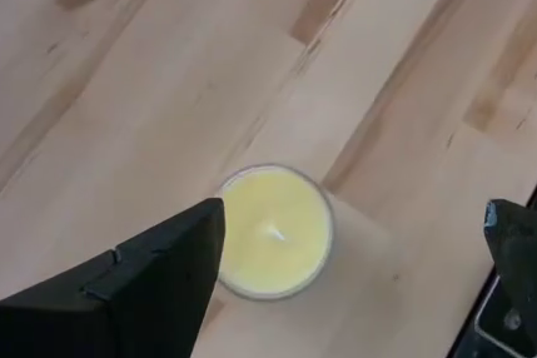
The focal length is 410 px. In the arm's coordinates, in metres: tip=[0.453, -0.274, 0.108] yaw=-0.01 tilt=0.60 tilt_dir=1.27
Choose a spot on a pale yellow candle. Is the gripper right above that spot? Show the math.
Pale yellow candle: pixel (279, 222)
Going straight down, the gripper lands at: (317, 226)
Gap right in the image ~ -0.015 m
Gap up in the image ~ 0.002 m
Image right, in the arm's axes = (cos(yaw), sin(yaw)) = (cos(-0.01), sin(-0.01)) = (1.000, -0.010)
Image up, in the arm's axes = (-sin(yaw), cos(yaw)) = (0.010, 1.000)
Move = gap right * image right + gap up * image up = -0.015 * (1.000, -0.010) + 0.002 * (0.010, 1.000) = (-0.015, 0.002) m
Target = tip + move = (0.453, -0.274) + (-0.015, 0.002) = (0.438, -0.272) m
Distance to move = sqrt((-0.015)**2 + 0.002**2) = 0.015 m
Lined up (within 0.02 m)? 0.015 < 0.02, so yes
